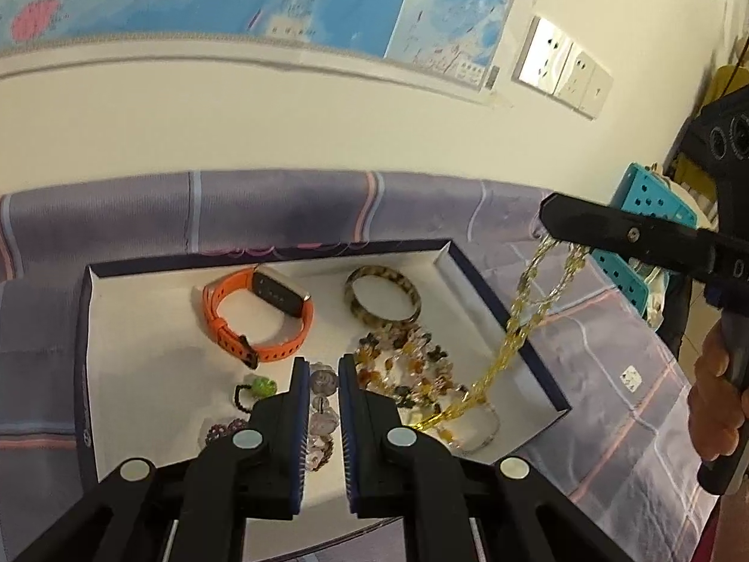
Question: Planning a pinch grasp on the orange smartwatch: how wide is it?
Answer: 66 millimetres

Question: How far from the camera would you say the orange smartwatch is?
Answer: 243 millimetres

